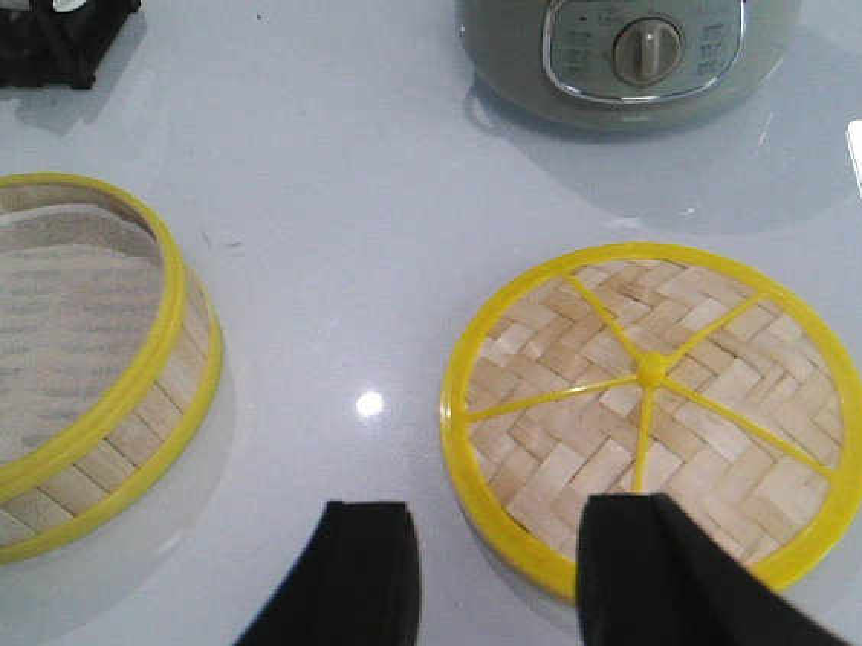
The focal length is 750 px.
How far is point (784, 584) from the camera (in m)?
0.34
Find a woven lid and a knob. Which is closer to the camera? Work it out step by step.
Woven lid: at (639, 367), depth ≈ 38.1 cm
Knob: at (647, 52), depth ≈ 45.3 cm
Compare the depths: 38.1 < 45.3
Closer to the camera: woven lid
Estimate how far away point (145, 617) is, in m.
0.37
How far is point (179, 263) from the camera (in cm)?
41.2
